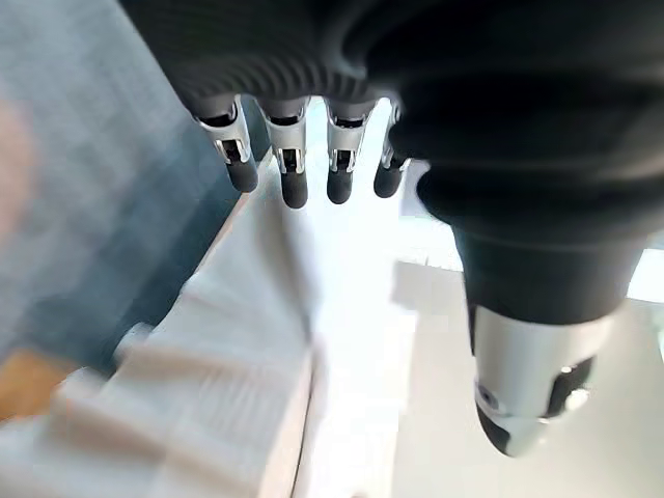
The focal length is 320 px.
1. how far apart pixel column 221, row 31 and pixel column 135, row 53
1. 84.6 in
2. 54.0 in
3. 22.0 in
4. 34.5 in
4. 34.5 in
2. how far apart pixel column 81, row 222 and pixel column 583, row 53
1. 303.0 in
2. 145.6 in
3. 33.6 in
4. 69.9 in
3. 33.6 in
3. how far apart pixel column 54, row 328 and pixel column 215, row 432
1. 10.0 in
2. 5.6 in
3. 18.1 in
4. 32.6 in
3. 18.1 in
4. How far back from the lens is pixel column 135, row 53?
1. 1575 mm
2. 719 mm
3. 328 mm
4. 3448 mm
2. 719 mm
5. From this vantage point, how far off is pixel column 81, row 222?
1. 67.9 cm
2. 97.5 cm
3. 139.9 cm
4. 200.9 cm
1. 67.9 cm
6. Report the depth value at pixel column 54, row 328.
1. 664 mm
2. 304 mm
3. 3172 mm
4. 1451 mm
1. 664 mm
